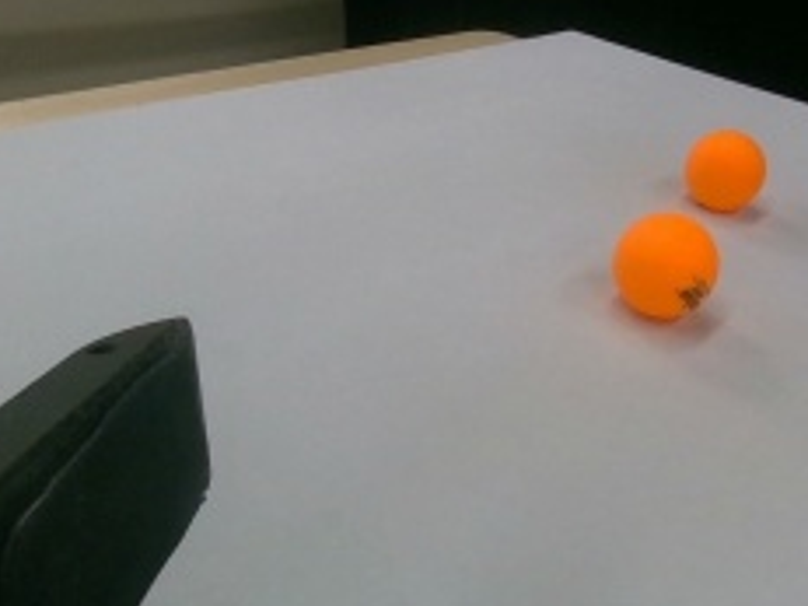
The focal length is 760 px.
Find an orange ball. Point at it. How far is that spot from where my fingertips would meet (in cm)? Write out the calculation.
Where the fingertips would meet: pixel (551, 348), depth: about 11.4 cm
Orange ball: pixel (669, 250), depth: about 27.7 cm
Forward = object depth - fingertip depth = 27.7 - 11.4 = 16.3 cm
Right of the fingertips: about 5.7 cm
Down from the fingertips: about -2.5 cm
Straight-line distance = sqrt(forward^2 + right^2 + down^2) = sqrt(16.3^2 + 5.7^2 + (-2.5)^2) = 17.4 cm
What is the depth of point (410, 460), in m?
0.222
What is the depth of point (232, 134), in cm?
40.6
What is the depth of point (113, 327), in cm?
26.0
